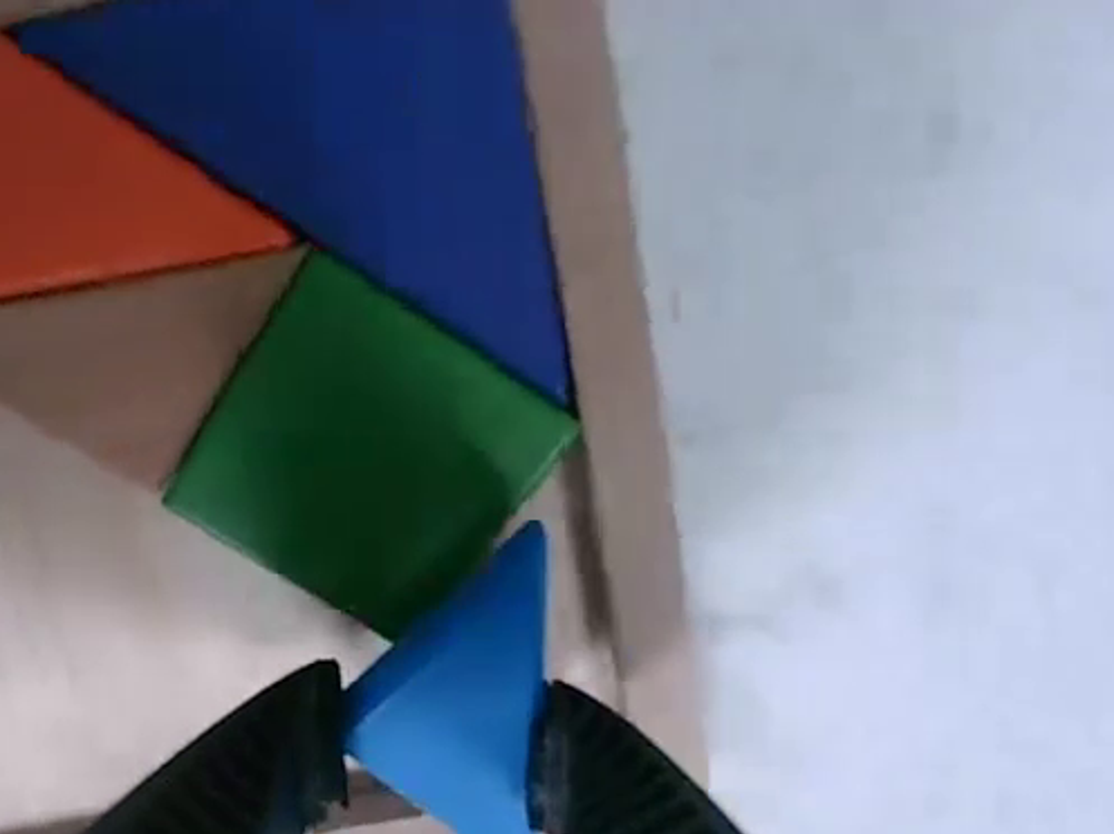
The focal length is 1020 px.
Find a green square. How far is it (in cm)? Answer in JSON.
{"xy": [364, 458], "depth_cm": 13.6}
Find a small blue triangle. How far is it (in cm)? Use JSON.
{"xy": [449, 705], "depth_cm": 11.7}
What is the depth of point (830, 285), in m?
0.144
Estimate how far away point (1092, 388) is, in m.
0.153
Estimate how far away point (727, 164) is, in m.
0.136
